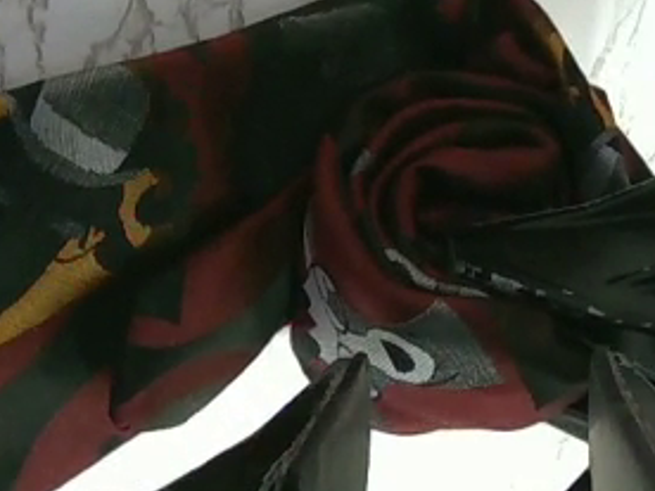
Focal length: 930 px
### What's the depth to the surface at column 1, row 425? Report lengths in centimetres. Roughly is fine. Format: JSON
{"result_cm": 15}

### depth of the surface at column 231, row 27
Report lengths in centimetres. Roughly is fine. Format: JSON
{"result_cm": 16}

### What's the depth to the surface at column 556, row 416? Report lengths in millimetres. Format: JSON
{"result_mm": 163}

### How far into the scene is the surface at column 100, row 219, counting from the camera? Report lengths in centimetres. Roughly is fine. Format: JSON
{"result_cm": 14}

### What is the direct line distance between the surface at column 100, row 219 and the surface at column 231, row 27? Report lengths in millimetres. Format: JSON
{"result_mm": 39}

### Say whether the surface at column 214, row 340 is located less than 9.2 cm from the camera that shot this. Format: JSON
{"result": false}

